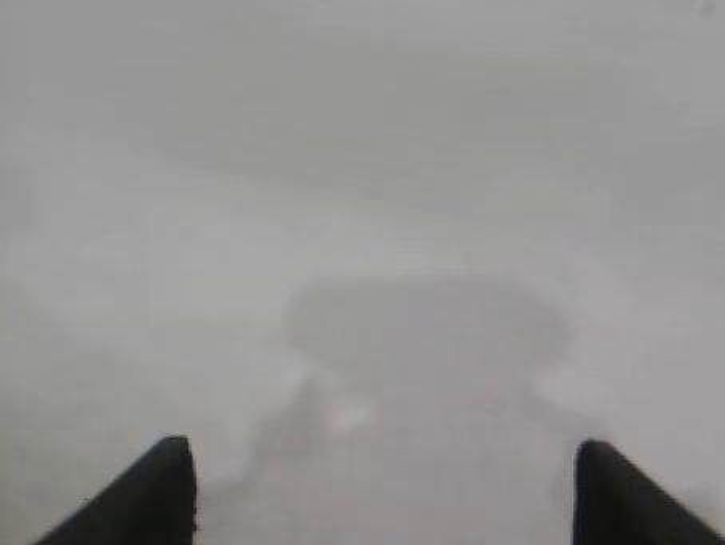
Give me the depth of the spot at (x=217, y=392). Answer in cm.
28.3 cm.

Range to the spot at (x=267, y=99) (cm)?
30.3 cm.

Ranking the spot at (x=697, y=355) and the spot at (x=66, y=15) by distance from the camera, which comes out farther?
The spot at (x=66, y=15).

How far is the spot at (x=540, y=465) from where the picture was taken (cm)?
26.9 cm.

How far does the camera sit from the spot at (x=641, y=144) (cm)?
28.8 cm.

